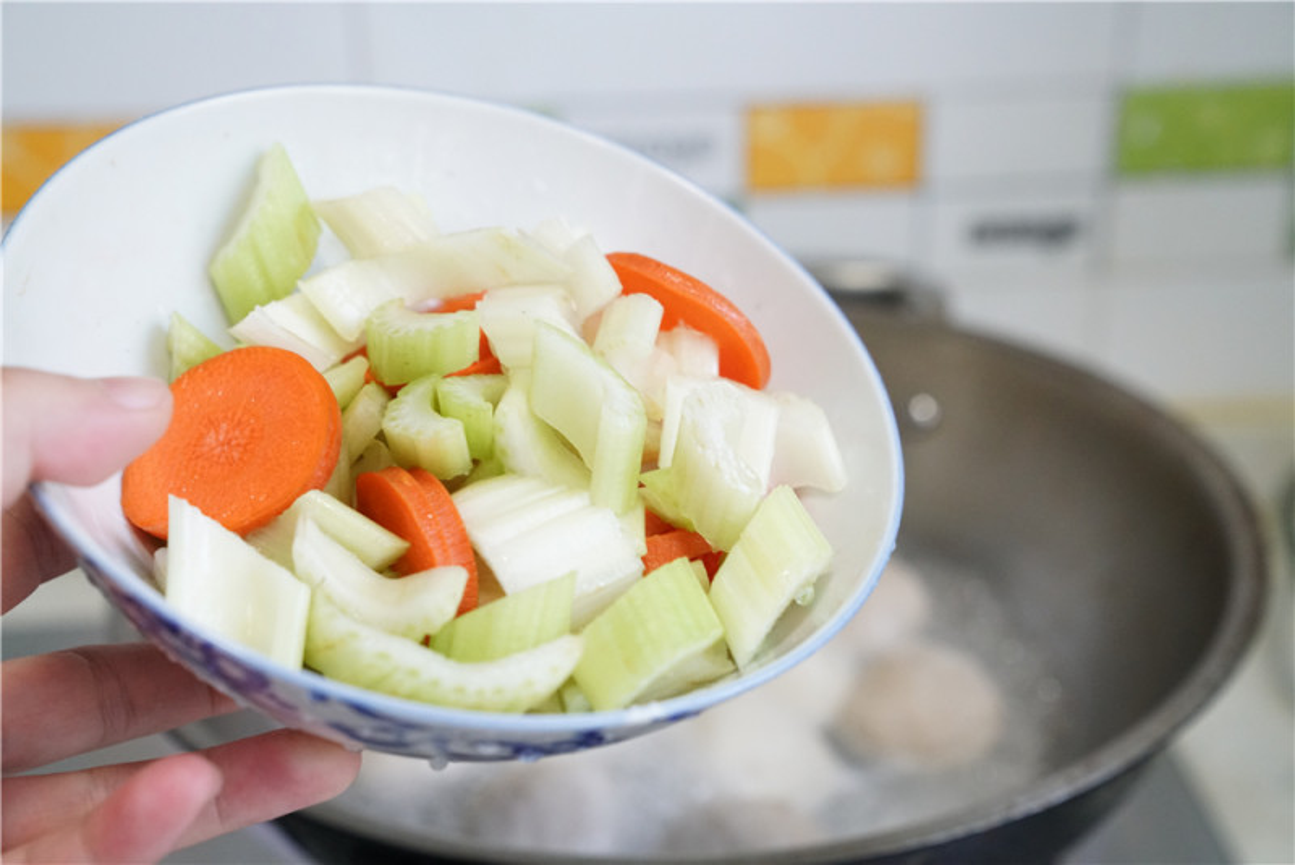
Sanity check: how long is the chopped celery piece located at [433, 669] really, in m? 0.044 metres
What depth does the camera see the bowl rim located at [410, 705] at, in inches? 11.6 inches
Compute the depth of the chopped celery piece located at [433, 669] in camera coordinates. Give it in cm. 30.7 centimetres
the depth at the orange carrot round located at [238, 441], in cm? 33.6 centimetres
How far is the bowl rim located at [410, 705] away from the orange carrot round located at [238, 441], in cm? 7.0 centimetres
